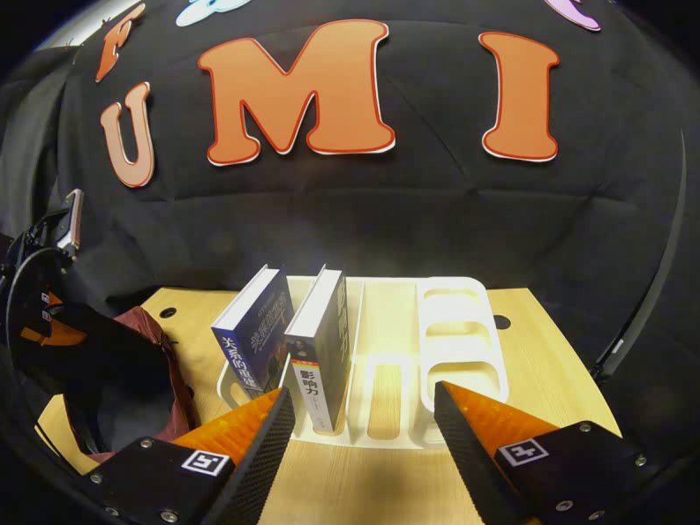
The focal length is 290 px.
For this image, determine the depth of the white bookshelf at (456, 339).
332 millimeters

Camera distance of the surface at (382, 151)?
440 millimeters

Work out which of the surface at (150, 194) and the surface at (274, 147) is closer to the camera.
the surface at (274, 147)

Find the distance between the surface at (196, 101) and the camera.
401 millimeters

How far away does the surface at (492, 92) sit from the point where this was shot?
348 millimeters

